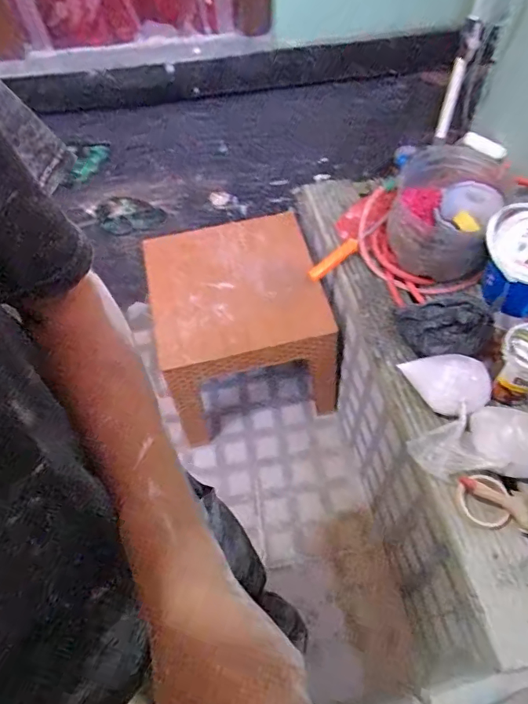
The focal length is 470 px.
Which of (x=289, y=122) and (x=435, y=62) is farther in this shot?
(x=289, y=122)

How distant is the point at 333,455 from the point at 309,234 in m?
0.66

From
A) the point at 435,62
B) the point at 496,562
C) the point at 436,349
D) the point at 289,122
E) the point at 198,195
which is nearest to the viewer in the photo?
the point at 496,562

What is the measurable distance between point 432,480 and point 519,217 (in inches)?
21.58

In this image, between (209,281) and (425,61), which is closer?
(425,61)

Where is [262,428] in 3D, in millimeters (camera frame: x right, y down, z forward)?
(-4, 251, 1544)

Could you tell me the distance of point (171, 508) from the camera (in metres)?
0.31

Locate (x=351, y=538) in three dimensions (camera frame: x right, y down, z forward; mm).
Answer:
(244, 516, 1291)

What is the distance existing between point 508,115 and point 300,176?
0.54m

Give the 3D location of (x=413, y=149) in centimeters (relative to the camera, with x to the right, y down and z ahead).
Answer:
(38.4, -51.8, 119.9)

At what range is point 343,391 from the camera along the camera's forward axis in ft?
4.88

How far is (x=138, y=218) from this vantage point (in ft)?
4.38

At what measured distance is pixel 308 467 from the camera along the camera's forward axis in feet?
4.74

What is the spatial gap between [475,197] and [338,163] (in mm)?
453

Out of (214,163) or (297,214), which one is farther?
(297,214)

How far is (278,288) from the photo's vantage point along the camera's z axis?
4.042ft

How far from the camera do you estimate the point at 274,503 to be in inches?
55.88

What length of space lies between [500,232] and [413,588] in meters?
0.87

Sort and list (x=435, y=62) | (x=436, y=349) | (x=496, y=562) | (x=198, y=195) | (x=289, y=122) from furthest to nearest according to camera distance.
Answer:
(x=198, y=195) → (x=289, y=122) → (x=435, y=62) → (x=436, y=349) → (x=496, y=562)

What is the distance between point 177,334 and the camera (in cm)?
121.3

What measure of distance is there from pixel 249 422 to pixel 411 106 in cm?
102.1

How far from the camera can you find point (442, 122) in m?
1.23

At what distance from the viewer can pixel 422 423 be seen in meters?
0.95
